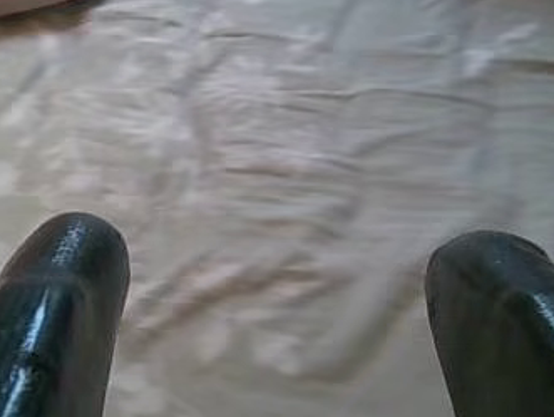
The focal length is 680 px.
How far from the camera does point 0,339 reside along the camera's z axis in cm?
6.5

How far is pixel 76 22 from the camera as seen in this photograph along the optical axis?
691mm

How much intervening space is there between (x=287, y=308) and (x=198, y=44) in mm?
339

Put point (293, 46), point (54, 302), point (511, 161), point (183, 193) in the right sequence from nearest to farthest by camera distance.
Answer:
point (54, 302) → point (183, 193) → point (511, 161) → point (293, 46)

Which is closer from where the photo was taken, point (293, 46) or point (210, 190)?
point (210, 190)

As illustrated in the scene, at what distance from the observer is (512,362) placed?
7.7cm

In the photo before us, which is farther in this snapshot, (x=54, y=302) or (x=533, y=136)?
(x=533, y=136)

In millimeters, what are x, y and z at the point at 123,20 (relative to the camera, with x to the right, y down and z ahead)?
(-165, -199, 706)

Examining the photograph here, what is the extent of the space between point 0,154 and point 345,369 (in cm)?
32.7

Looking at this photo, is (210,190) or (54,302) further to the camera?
(210,190)

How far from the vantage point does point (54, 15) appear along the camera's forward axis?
69.3cm

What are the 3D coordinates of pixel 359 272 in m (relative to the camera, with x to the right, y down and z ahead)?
(0.059, 0.047, 0.508)

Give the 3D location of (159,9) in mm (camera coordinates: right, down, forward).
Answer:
(-130, -218, 732)

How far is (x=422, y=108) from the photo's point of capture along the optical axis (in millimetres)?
668

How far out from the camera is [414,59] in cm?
72.5

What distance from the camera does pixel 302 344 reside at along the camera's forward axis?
0.456 metres

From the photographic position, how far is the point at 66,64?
2.102 ft

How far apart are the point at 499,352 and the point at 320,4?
745 mm

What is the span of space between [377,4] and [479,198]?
315 millimetres

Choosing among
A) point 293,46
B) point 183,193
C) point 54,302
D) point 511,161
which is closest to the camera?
point 54,302

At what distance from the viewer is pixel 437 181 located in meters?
0.594

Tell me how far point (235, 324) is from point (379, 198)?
0.179 m

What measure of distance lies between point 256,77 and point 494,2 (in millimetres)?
340
